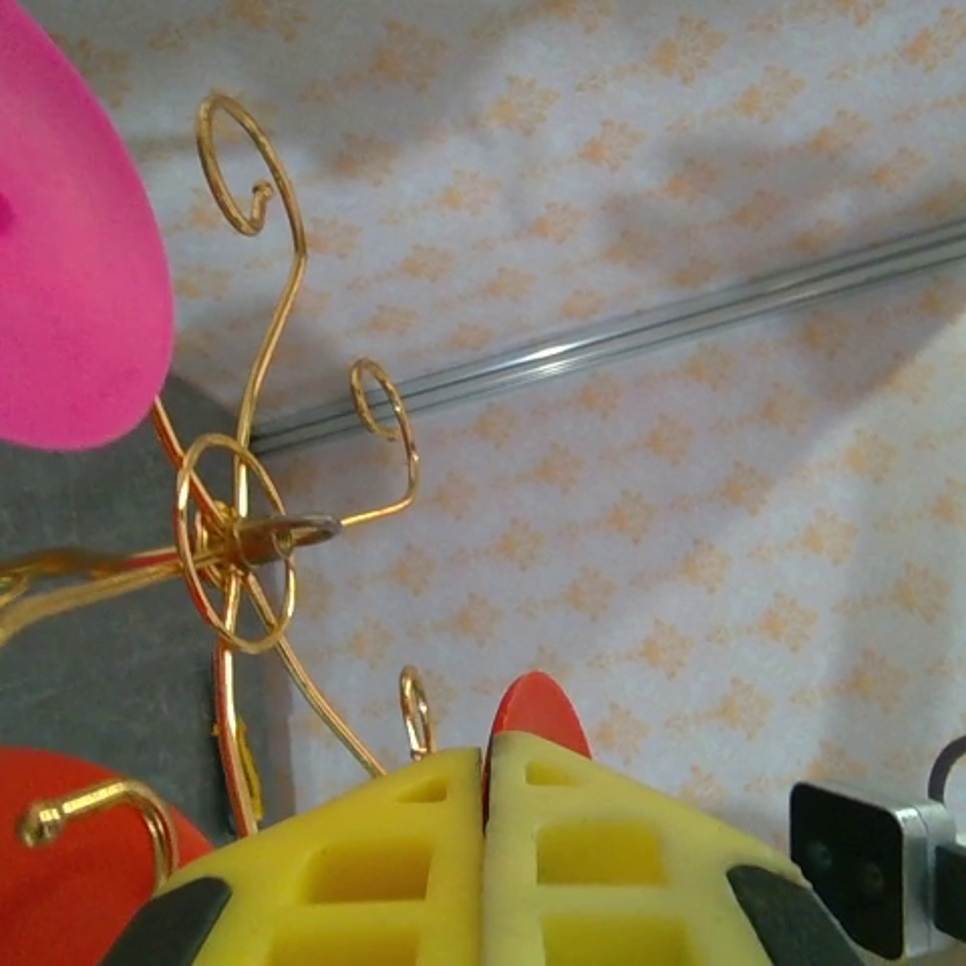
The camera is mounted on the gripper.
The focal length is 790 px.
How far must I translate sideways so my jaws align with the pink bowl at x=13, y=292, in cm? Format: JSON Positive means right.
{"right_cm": -7.3}

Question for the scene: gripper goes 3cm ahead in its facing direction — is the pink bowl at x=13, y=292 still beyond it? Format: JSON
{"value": true}

